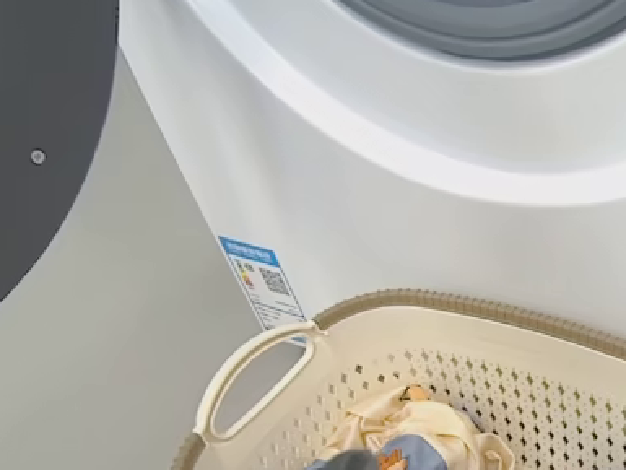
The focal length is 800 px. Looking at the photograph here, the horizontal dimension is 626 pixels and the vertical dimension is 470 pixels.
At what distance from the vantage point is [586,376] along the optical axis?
47.5cm

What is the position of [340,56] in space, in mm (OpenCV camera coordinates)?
(18, -104, 505)

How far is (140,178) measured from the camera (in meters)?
1.116

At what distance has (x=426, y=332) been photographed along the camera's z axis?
55.3 centimetres

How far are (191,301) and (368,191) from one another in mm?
369

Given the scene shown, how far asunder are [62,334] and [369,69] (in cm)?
51.2

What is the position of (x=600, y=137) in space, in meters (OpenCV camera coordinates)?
(0.146, -0.052, 0.408)

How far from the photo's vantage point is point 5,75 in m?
0.478

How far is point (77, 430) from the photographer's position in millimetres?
746

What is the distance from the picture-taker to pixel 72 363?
83.2 cm

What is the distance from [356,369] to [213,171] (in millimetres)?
184

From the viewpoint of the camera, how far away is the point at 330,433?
0.561 m

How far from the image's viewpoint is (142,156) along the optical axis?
1.166m

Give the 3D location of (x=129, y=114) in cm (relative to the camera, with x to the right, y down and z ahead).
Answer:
(-25.3, -16.8, 129.2)

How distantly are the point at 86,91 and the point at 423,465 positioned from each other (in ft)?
0.948

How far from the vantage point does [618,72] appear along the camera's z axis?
382 millimetres

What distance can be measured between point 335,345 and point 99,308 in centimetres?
40.7
